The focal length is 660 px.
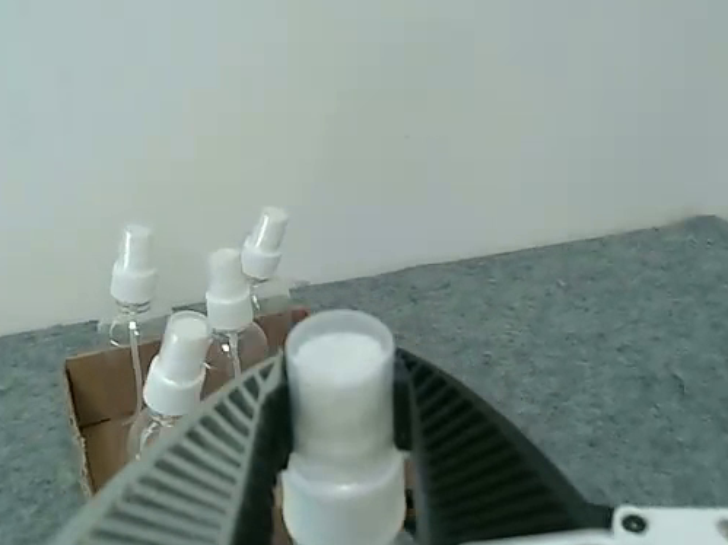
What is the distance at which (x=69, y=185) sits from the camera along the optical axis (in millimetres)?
475

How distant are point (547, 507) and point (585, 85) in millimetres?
521

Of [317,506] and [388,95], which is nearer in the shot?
[317,506]

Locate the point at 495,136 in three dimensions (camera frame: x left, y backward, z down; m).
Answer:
(-0.113, -0.561, -0.117)

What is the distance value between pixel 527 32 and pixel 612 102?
108 mm

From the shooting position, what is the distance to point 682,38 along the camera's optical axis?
54.2 centimetres

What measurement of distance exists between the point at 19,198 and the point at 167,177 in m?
0.100

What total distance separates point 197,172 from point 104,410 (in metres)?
0.192

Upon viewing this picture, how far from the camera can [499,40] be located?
50.7 cm

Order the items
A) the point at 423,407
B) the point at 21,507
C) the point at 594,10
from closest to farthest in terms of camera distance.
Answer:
1. the point at 423,407
2. the point at 21,507
3. the point at 594,10

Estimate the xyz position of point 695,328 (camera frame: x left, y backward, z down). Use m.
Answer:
(-0.251, -0.496, 0.042)

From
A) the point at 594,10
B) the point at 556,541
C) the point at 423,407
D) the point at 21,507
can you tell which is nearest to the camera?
the point at 556,541

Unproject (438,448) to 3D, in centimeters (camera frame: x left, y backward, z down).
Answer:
(-1.1, -9.6, 2.6)

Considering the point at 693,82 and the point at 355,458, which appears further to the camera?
the point at 693,82

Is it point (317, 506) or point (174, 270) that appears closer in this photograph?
point (317, 506)

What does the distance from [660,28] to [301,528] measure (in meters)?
0.534

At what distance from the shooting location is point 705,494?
0.364m

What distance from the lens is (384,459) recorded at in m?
0.128

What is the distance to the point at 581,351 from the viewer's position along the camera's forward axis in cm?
45.9

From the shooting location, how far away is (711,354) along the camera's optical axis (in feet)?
1.542

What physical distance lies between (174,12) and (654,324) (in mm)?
408

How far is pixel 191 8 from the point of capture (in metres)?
0.438

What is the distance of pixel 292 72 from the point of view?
1.597ft
